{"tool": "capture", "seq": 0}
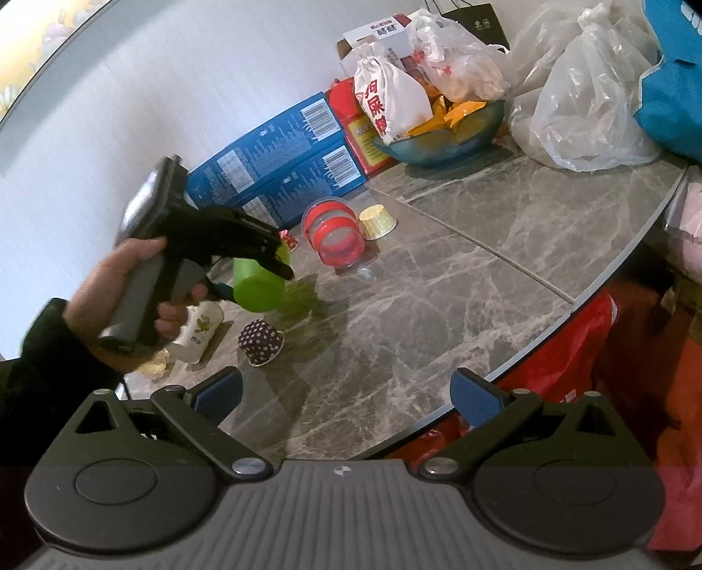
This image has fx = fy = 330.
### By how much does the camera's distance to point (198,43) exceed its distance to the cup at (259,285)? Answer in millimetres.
248 millimeters.

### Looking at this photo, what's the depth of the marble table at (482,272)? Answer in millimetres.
263 millimeters.

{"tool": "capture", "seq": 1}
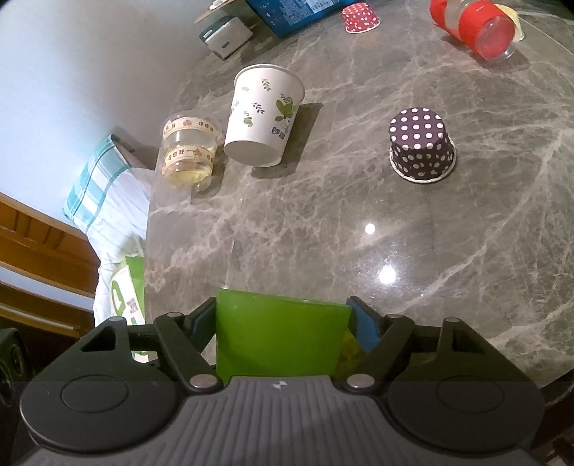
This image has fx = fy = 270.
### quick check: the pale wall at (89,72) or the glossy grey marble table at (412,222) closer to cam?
The glossy grey marble table.

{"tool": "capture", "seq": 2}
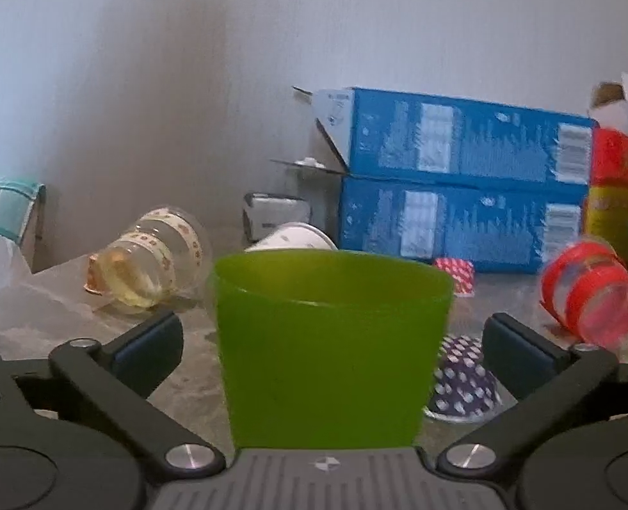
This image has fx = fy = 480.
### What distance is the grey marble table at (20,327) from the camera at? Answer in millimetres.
267 millimeters.

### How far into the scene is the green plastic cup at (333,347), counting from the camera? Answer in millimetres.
99 millimeters.

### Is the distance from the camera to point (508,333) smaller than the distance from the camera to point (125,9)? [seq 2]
Yes.

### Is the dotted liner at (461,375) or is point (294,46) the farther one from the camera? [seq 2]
Point (294,46).

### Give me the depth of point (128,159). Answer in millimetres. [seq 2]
793 millimeters.

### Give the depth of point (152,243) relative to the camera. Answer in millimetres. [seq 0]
222 millimeters.

